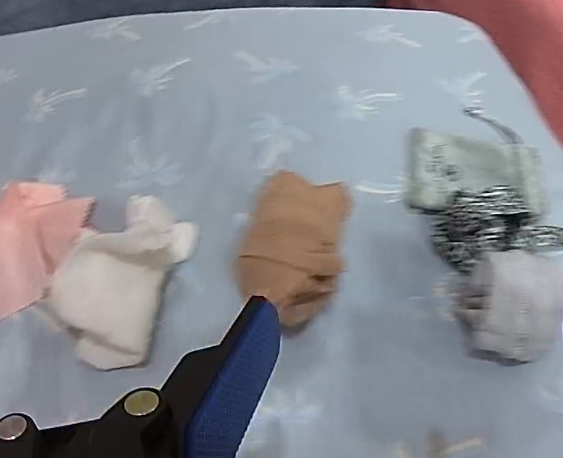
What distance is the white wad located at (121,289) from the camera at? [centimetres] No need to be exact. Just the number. 25
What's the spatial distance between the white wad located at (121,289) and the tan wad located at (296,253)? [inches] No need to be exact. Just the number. 4
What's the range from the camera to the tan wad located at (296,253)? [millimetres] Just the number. 252
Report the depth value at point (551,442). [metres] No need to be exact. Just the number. 0.22
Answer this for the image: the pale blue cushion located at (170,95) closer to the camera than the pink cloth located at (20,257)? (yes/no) no
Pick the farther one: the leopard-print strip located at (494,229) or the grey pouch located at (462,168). grey pouch
